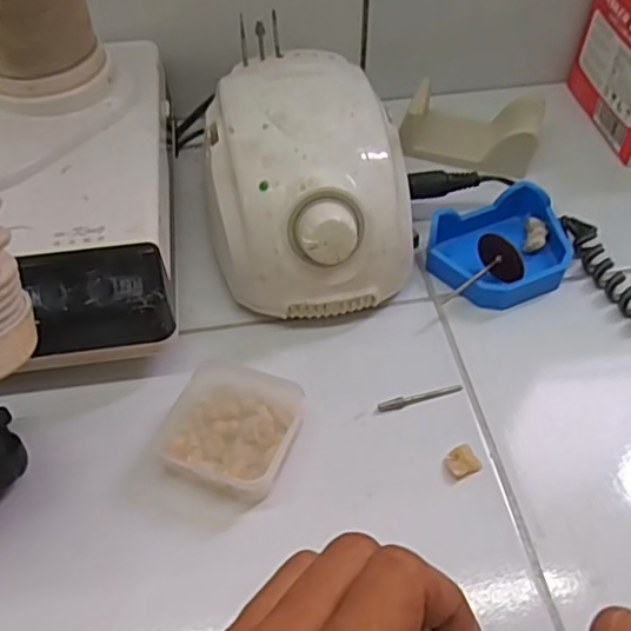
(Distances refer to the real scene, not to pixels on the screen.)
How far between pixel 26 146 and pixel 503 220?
267 millimetres

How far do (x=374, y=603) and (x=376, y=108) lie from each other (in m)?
0.25

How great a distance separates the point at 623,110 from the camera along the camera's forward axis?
0.43m

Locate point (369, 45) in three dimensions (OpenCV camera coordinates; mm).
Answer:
(37, -186, 454)

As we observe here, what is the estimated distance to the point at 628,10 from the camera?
0.41 metres

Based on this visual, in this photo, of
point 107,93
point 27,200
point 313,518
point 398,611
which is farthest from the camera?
point 107,93

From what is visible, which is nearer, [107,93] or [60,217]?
[60,217]

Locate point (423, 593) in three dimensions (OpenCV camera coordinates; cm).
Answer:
(3.3, 8.5, 20.1)

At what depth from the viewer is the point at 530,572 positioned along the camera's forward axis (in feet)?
0.89

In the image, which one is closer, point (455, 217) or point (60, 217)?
point (60, 217)

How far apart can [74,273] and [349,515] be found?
6.37 inches

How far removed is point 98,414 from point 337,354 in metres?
0.12

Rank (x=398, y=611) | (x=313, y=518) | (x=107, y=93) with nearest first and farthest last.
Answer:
(x=398, y=611), (x=313, y=518), (x=107, y=93)

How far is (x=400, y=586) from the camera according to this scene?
0.649 ft

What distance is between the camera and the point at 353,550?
0.741 ft

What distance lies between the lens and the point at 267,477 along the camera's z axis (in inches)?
11.13

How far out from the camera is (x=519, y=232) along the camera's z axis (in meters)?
0.39

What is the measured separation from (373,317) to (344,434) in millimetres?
75

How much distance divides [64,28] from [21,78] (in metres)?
0.03

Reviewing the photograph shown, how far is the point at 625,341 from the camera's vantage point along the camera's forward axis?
352 millimetres

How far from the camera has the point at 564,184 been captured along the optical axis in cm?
43.0

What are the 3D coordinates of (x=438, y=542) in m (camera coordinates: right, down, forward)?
(0.053, 0.097, 0.282)

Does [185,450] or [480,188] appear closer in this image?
[185,450]
